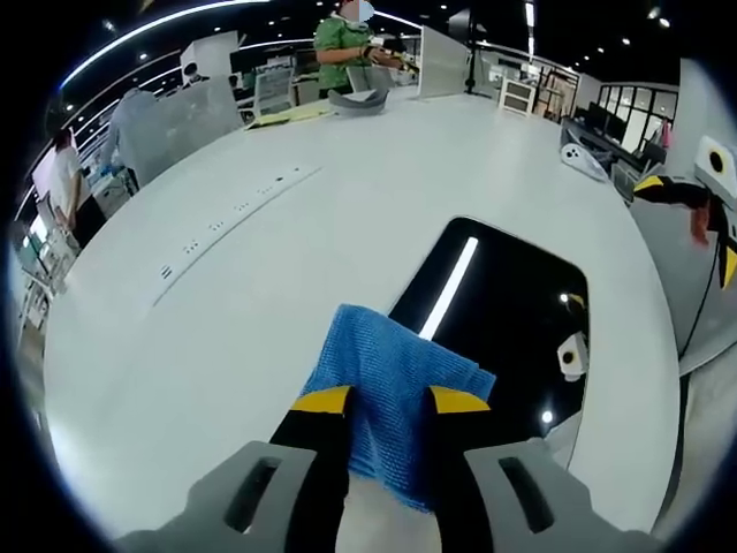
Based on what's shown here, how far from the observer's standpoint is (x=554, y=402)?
0.120 meters

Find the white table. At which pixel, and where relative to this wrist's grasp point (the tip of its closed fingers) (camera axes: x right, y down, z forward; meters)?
[230,287], offset (-0.133, -0.045, 0.063)

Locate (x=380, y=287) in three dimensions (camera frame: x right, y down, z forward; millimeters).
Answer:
(-1, 5, 188)

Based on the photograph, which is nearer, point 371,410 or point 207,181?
point 371,410

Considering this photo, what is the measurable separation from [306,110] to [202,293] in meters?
0.811

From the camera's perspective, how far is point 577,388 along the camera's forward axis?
0.403ft

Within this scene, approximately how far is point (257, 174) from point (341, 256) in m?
0.259

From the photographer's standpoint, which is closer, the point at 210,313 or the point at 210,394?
the point at 210,394

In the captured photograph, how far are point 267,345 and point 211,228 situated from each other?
195 millimetres

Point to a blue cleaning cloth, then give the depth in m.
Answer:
(396, 385), 0.117 m

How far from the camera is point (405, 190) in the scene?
280 millimetres

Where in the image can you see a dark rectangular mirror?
(508, 310)

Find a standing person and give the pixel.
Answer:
(344,53)

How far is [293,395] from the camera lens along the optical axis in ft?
0.438

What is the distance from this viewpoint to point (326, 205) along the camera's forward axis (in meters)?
0.260

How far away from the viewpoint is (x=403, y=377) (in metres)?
0.121

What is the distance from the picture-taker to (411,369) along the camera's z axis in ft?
0.409

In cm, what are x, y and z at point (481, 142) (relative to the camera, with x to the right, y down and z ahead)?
(21.9, -30.5, 44.0)

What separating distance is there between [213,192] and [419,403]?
40.8cm

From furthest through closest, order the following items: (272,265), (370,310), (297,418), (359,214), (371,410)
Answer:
1. (359,214)
2. (272,265)
3. (370,310)
4. (371,410)
5. (297,418)

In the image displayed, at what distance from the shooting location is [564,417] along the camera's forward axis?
0.365 feet
